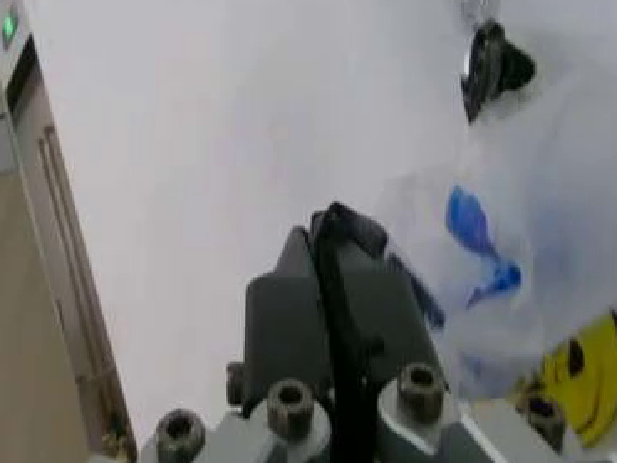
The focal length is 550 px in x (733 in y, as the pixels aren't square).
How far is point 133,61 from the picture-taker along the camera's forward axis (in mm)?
796

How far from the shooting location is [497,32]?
17.30 inches

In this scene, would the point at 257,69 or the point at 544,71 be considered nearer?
the point at 544,71

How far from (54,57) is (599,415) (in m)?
0.920

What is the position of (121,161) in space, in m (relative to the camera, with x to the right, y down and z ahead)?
(-0.303, -0.084, 0.854)

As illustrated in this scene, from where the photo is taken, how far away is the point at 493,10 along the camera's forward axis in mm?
463

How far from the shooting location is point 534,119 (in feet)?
1.416

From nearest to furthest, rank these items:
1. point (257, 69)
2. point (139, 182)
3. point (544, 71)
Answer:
point (544, 71) → point (257, 69) → point (139, 182)

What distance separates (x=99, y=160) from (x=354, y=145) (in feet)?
1.696

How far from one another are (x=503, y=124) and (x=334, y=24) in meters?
0.206

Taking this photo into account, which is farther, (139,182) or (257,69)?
(139,182)

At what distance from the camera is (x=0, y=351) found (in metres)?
1.913

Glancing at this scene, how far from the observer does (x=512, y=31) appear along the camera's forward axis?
1.497 feet

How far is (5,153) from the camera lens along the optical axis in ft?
6.745

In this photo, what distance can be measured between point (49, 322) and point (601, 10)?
2089 millimetres

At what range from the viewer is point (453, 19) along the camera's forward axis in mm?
487

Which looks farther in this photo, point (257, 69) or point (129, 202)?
point (129, 202)

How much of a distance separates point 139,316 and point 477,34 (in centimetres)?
63.8

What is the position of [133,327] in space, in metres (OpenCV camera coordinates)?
(-0.301, 0.123, 0.901)

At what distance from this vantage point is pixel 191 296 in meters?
0.786

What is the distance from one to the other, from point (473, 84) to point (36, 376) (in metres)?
2.000

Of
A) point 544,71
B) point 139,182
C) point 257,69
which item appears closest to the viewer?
point 544,71

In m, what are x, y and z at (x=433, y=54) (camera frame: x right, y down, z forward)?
(0.110, -0.119, 0.502)
